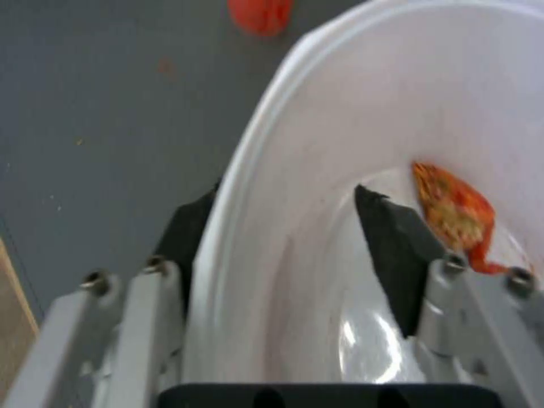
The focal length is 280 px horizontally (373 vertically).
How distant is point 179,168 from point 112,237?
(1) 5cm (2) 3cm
1

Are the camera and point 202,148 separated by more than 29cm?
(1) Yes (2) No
2

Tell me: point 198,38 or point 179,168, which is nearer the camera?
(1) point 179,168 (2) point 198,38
1

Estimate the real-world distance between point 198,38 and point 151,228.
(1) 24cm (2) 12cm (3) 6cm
2

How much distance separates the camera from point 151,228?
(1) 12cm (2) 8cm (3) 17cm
3

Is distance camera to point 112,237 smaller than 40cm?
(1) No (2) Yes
2

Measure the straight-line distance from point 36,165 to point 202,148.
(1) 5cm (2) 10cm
2

